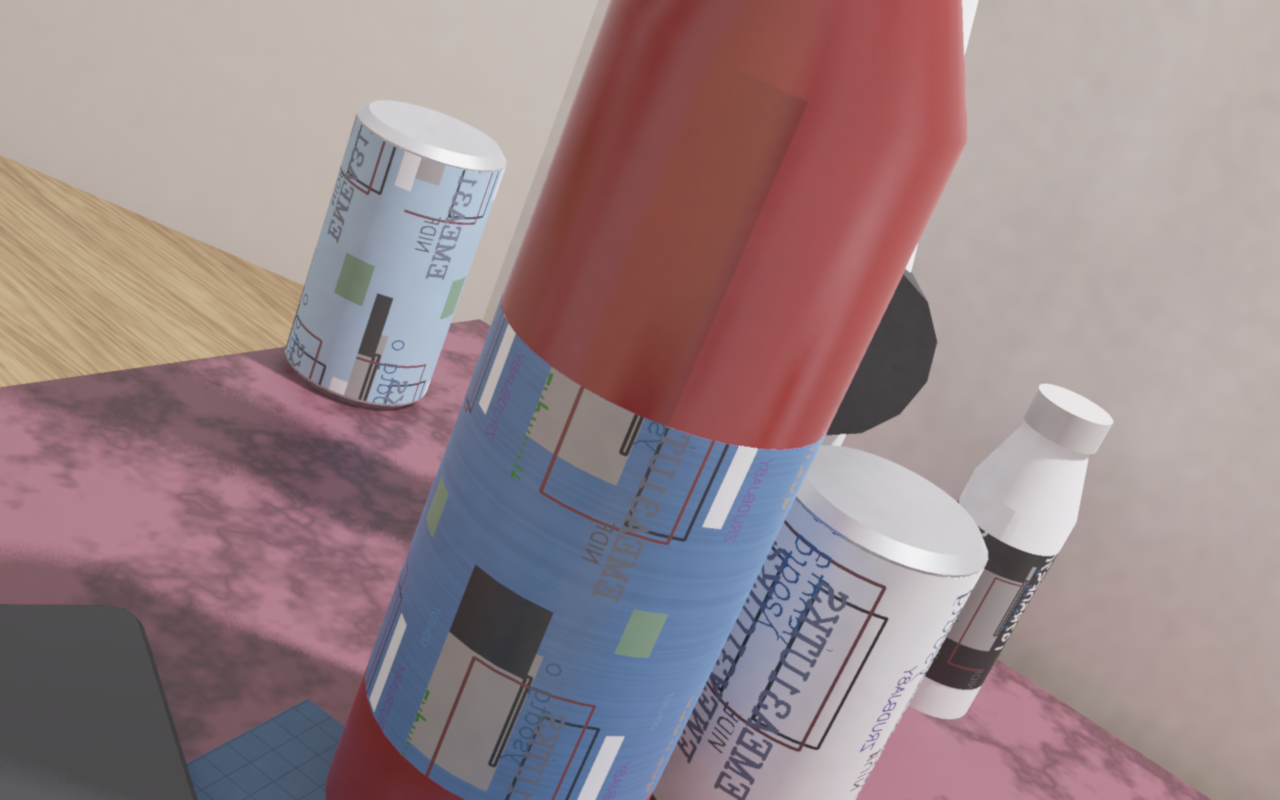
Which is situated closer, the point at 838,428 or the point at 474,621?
the point at 474,621

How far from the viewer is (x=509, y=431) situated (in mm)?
323

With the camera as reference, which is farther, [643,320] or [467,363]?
[467,363]

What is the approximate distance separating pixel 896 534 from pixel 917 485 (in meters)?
0.043

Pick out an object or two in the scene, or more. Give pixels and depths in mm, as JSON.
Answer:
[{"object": "bottle", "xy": [1016, 536], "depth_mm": 523}]

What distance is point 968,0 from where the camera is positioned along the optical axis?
425mm

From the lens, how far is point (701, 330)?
29.8cm

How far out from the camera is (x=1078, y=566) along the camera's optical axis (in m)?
0.617

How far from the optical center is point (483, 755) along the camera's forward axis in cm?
34.4

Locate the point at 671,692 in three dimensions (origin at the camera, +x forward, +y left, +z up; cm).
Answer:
(34.8, -0.8, -7.4)

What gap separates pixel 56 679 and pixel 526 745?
13.7 cm

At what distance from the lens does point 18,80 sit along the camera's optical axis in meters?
2.976

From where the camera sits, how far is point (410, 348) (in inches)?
23.61

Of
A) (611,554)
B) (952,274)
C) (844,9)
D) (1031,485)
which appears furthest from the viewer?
(952,274)

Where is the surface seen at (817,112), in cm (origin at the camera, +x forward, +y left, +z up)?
(27.9, -3.6, 5.8)

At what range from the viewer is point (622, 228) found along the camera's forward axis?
0.976 feet

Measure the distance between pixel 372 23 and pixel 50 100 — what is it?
2.481 feet

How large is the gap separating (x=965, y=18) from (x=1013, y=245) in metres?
0.202
